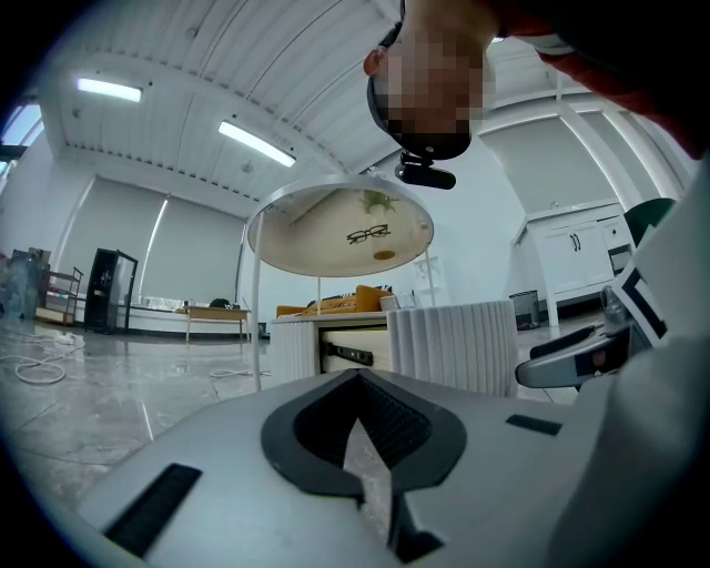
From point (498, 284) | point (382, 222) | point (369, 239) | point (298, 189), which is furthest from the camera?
point (498, 284)

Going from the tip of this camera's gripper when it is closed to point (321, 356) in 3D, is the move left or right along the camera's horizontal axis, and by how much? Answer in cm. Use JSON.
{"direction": "left", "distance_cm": 7.0}

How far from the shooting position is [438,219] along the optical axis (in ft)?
5.895

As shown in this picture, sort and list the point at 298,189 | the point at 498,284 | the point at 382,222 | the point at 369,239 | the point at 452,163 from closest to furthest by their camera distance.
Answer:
the point at 298,189 → the point at 382,222 → the point at 369,239 → the point at 498,284 → the point at 452,163

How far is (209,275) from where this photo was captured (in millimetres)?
2573

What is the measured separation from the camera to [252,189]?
2.890 metres

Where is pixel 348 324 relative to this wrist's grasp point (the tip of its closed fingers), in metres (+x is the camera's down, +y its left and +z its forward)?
(0.019, 0.018, 0.192)

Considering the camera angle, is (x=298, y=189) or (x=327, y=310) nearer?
(x=298, y=189)

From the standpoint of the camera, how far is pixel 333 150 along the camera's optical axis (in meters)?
2.319

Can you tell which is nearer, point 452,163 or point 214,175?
point 452,163

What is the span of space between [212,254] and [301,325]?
361.0 centimetres

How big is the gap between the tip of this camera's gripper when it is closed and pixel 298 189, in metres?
0.304

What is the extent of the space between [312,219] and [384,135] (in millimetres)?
2809

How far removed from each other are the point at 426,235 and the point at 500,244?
1.541 meters

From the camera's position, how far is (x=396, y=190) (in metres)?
0.303

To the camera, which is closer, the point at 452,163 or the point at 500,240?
the point at 500,240

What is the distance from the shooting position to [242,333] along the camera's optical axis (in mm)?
2641

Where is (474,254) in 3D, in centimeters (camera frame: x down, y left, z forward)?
(-32.2, -125.3, 151.7)

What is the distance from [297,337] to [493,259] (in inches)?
74.41

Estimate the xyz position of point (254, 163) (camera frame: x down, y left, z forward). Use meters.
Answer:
(-2.163, 1.763, 2.321)

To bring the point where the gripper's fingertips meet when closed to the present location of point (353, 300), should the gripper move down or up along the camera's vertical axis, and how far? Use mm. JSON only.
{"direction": "down", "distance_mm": 124}

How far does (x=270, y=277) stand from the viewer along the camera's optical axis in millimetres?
3354

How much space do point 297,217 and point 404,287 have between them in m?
1.770

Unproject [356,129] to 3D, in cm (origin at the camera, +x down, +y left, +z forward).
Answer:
(-234.5, -3.7, 197.0)

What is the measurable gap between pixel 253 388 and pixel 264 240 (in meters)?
0.446

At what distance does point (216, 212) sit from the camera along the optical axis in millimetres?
2770

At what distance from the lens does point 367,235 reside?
1.732 feet
